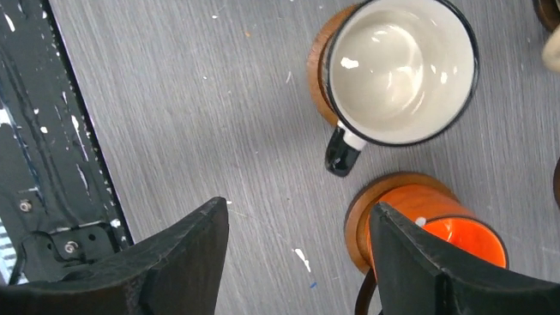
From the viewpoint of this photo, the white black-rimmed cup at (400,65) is 11.2 in away.
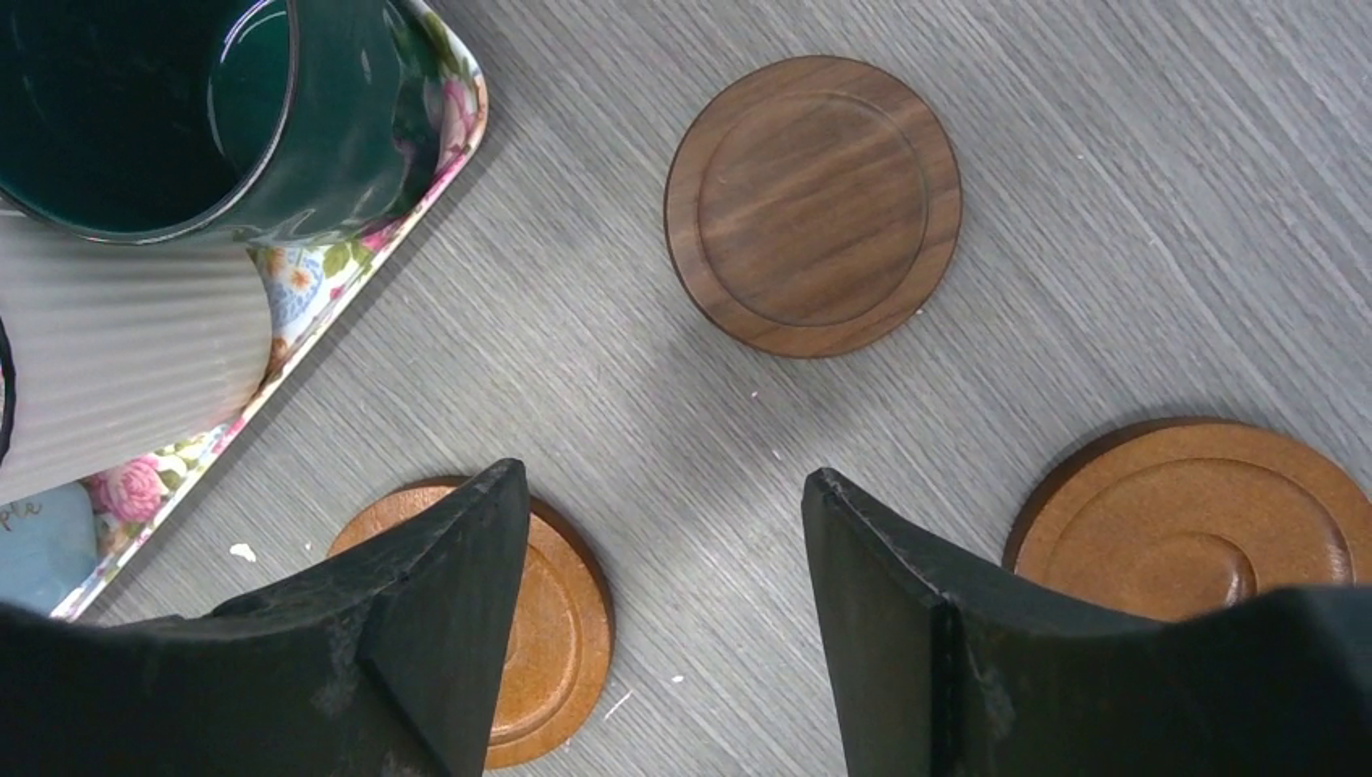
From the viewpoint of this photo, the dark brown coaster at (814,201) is 8.3 in away.
